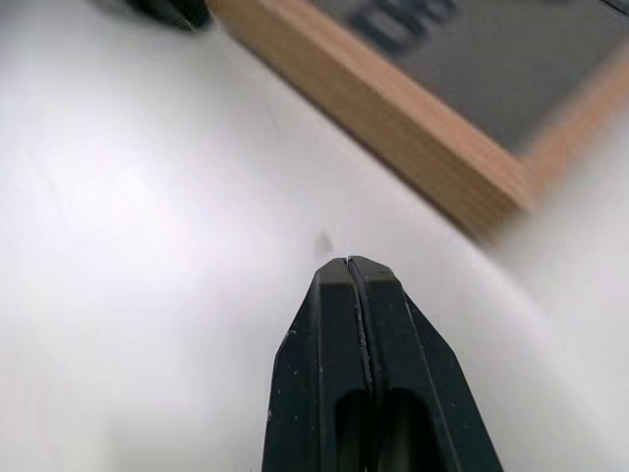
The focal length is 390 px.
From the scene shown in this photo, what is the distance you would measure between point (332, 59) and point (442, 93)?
3.6cm

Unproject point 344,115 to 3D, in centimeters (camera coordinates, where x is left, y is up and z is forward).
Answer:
(-1.2, 4.0, 13.0)

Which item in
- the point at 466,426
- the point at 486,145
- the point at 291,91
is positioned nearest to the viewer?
the point at 466,426

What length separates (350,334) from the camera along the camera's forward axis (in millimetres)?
64

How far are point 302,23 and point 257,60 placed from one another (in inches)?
1.04

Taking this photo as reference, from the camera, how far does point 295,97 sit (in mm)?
139

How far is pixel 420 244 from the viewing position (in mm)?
115

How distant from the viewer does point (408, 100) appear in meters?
0.11

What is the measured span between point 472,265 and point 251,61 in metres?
0.11

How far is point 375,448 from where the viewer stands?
60 millimetres

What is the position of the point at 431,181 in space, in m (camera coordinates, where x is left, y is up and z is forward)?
(-0.037, 0.016, 0.117)

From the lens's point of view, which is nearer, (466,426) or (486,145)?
(466,426)

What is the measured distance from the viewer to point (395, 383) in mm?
57

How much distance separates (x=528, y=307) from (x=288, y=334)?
7.4 cm

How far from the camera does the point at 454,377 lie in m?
0.06

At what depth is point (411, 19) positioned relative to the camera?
0.13m

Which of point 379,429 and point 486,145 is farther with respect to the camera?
point 486,145

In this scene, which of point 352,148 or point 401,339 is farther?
point 352,148

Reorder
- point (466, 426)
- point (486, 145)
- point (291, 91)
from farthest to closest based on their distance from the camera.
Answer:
point (291, 91)
point (486, 145)
point (466, 426)

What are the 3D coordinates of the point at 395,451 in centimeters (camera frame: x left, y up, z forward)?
(-1.3, -3.3, 5.9)

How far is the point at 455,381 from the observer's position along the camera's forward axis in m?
0.06
